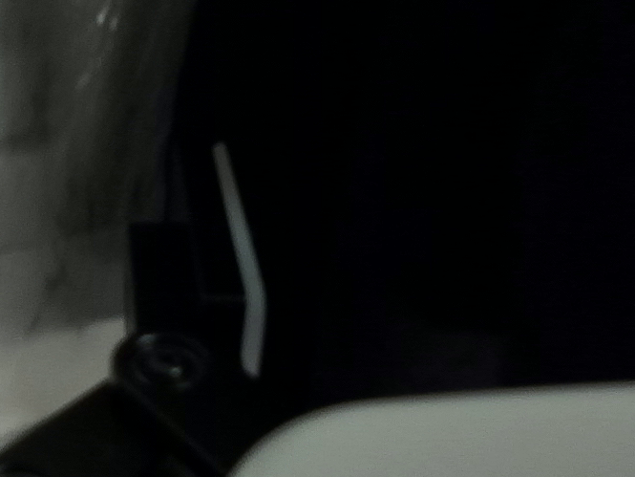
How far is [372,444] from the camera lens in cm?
8.1

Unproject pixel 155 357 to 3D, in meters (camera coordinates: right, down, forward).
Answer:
(-0.017, 0.013, 0.106)

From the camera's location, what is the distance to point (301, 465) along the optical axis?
0.079 meters

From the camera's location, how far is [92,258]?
0.186 metres

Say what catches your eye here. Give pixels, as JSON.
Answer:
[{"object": "dark sweatshirt", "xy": [604, 29]}]

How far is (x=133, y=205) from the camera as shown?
0.604 feet

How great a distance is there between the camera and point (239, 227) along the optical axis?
0.410 feet

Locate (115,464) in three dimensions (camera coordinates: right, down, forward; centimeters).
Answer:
(-2.0, 2.3, 10.0)

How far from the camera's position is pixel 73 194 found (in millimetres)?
171

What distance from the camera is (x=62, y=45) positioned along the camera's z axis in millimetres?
148

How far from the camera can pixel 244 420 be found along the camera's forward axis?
100 millimetres
